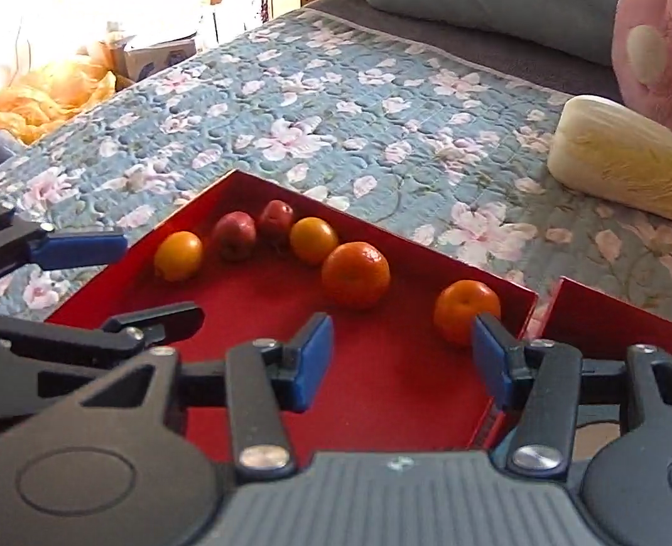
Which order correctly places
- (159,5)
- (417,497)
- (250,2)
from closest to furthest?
(417,497) < (159,5) < (250,2)

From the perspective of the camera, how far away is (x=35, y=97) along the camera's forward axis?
100.2cm

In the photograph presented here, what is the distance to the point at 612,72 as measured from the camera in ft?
1.70

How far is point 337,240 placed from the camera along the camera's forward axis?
1.019ft

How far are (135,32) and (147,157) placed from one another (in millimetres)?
950

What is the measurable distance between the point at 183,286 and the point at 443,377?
0.18 m

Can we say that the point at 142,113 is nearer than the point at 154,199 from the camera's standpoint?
No

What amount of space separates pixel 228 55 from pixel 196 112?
0.14m

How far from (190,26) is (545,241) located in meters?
1.19

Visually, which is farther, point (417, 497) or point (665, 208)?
point (665, 208)

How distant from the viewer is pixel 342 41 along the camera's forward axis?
57.7 centimetres

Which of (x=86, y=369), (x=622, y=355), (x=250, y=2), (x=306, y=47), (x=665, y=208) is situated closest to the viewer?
(x=86, y=369)

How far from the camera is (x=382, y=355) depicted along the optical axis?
0.888 ft

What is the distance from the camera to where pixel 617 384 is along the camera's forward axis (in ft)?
0.27

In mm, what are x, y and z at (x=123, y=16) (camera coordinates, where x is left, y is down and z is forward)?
(623, -677, 1061)

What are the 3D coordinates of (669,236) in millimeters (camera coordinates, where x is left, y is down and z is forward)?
(-273, -22, 313)

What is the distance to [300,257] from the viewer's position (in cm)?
31.5

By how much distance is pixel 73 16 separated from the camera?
3.635ft

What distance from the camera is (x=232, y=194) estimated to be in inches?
14.01

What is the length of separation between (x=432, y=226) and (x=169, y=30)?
3.732ft

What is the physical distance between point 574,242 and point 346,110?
262mm

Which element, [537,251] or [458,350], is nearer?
[458,350]

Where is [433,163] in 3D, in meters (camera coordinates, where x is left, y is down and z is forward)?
(-0.084, -0.095, 0.392)
